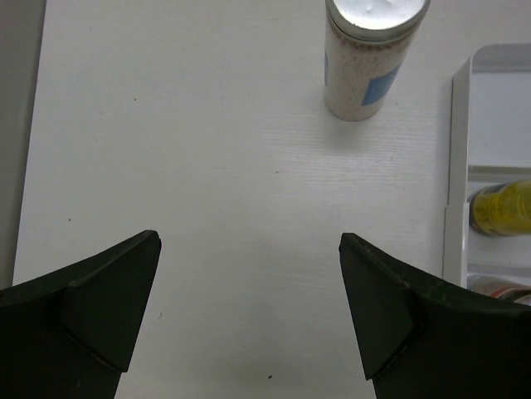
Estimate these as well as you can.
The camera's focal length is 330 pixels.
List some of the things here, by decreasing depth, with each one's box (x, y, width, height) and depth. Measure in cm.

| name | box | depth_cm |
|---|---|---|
| white plastic tray | [443, 43, 88, 244] | 29.4 |
| white cylindrical container | [467, 275, 64, 31] | 25.0 |
| yellow bottle | [470, 180, 61, 56] | 23.3 |
| white cylindrical container | [324, 0, 106, 121] | 18.9 |

